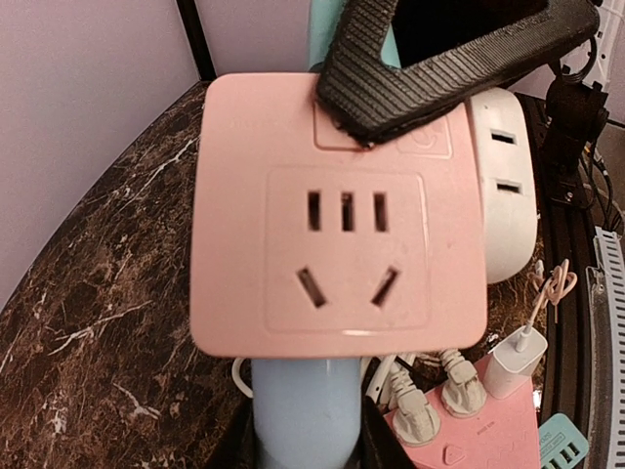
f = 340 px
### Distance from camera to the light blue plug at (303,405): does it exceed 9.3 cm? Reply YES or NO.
NO

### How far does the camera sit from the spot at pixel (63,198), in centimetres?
Around 49.5 cm

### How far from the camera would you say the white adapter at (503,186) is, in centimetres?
Around 6.7 cm

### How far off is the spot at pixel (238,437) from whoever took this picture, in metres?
Around 0.069 m

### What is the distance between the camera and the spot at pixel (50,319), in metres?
Around 0.355 m

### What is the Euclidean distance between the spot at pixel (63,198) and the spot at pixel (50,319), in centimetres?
Around 24.3 cm

